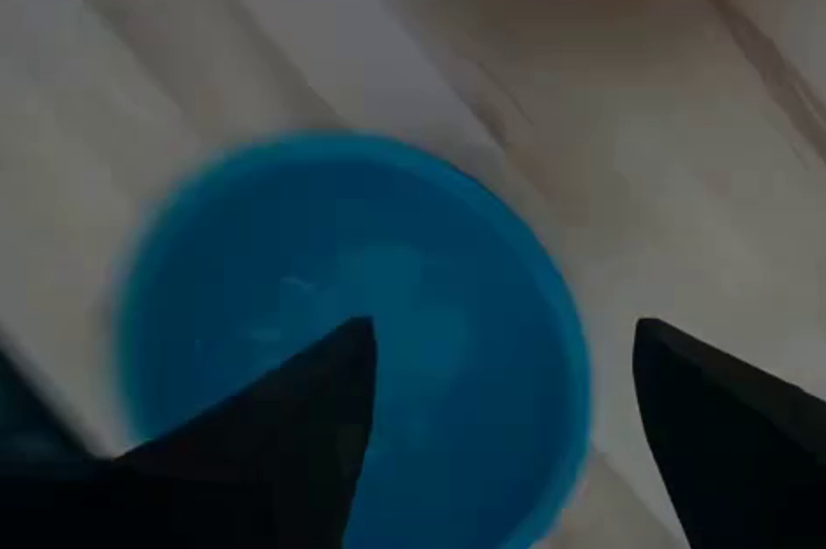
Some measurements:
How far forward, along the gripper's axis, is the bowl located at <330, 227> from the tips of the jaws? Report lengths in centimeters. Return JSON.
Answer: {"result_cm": 10.8}
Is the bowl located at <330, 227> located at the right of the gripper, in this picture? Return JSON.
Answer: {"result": false}
